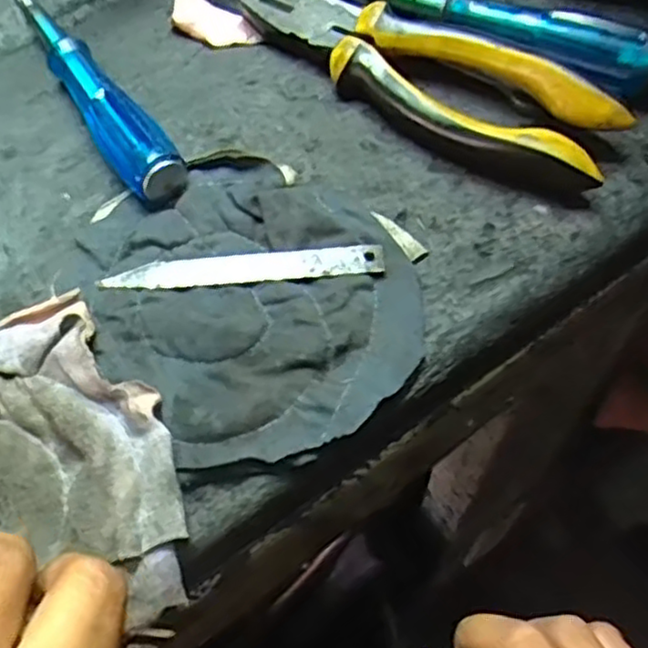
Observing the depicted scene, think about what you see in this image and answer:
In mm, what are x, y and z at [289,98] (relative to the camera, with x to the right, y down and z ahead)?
(-17, -112, 362)

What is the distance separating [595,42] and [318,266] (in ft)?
0.54

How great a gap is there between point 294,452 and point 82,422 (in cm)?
8.3

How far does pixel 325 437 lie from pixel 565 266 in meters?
0.13

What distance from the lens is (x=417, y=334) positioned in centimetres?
29.3

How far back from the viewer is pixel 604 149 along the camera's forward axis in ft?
1.09

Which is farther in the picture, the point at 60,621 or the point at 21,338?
the point at 21,338

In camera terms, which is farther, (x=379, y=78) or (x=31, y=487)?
(x=379, y=78)

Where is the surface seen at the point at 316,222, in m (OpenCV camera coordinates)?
(-0.003, -0.043, 0.307)

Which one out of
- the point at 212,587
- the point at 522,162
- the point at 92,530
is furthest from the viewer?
the point at 522,162

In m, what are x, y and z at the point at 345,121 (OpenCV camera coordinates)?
(0.011, -0.099, 0.357)

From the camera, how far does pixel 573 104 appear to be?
1.046 ft

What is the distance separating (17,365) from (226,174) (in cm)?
12.6

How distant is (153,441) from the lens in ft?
0.88

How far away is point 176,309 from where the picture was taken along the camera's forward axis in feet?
0.98

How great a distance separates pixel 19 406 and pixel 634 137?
0.30 metres

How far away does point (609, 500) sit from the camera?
1.15 meters

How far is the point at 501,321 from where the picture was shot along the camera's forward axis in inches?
11.86

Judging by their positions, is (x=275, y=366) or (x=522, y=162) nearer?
(x=275, y=366)

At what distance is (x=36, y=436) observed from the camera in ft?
0.92

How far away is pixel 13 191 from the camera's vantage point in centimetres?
34.6

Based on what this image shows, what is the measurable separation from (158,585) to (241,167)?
18.9cm

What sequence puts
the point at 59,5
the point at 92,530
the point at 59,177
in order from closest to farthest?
the point at 92,530, the point at 59,177, the point at 59,5
